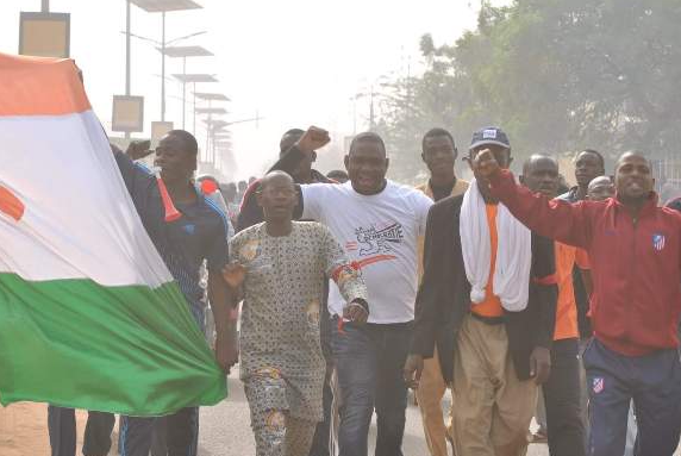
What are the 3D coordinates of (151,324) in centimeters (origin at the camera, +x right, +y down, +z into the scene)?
(-93, 48, 759)

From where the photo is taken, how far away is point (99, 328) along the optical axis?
24.5ft

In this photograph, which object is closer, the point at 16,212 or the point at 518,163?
the point at 16,212

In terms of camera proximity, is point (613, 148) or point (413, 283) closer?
point (413, 283)

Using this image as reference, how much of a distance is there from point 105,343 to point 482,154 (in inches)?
81.7

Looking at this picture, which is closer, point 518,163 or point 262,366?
point 262,366

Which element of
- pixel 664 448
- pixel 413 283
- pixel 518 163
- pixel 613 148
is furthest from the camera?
pixel 518 163

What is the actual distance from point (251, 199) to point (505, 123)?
39246mm

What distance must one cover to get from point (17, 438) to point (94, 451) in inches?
109

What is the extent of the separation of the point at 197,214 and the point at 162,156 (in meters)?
0.39

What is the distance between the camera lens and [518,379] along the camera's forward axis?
7544mm

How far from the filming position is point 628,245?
23.2 ft

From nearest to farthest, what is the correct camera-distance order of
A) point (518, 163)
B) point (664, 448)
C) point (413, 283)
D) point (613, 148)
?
point (664, 448) < point (413, 283) < point (613, 148) < point (518, 163)

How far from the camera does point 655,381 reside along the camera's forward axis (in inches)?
277

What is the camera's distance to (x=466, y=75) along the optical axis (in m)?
70.9

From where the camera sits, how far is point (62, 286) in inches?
296

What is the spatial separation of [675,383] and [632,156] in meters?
1.09

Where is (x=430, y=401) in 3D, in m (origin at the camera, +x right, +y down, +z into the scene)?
(0.53, 1.02, 9.08)

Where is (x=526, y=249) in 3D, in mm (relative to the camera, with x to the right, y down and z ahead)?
(913, 105, 7537)

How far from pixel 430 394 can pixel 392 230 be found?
121 cm

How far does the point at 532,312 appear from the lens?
7540 millimetres

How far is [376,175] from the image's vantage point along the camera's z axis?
8.43 meters

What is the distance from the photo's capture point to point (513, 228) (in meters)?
7.56
